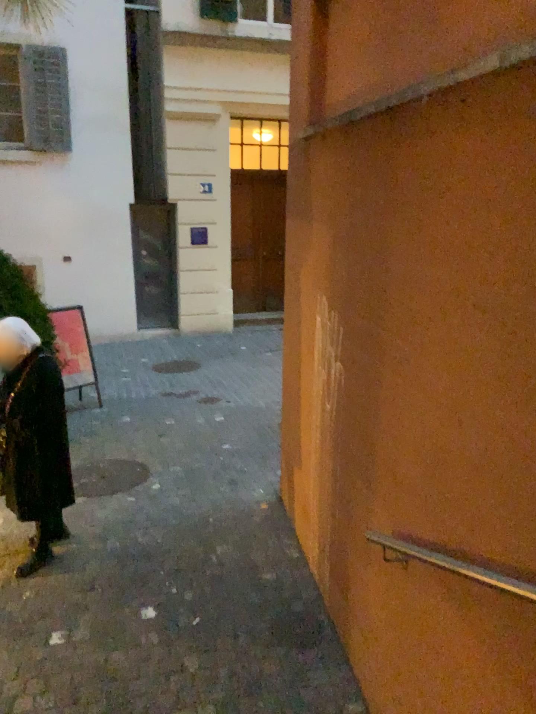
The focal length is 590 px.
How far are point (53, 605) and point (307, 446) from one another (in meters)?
1.64

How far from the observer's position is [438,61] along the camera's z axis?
1973 millimetres

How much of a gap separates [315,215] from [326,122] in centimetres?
49

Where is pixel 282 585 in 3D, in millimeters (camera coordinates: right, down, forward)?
(86, 1354, 3400)

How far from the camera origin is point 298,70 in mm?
3557

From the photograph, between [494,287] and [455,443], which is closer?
[494,287]

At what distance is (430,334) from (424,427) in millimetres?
304

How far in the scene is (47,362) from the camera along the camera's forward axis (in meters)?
3.51

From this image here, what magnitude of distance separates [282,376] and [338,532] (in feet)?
4.34

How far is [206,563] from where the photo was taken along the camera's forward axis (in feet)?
11.8

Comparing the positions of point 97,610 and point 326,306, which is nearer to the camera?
point 326,306

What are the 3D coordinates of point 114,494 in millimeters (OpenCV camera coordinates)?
(-1134, 1076, 4426)

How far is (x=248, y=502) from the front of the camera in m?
4.34

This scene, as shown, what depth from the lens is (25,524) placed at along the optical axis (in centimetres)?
389

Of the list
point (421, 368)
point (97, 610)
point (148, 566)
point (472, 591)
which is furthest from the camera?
point (148, 566)

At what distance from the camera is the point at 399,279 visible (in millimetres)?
2102

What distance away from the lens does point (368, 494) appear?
2471mm

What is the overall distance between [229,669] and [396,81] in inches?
105

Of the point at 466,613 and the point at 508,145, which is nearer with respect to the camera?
the point at 508,145

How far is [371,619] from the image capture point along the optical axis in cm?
249

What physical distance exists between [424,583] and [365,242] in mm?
1290

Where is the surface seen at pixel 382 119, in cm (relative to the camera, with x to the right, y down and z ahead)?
(43, -84, 219)

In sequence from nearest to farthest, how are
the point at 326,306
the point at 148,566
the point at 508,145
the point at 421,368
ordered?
the point at 508,145
the point at 421,368
the point at 326,306
the point at 148,566
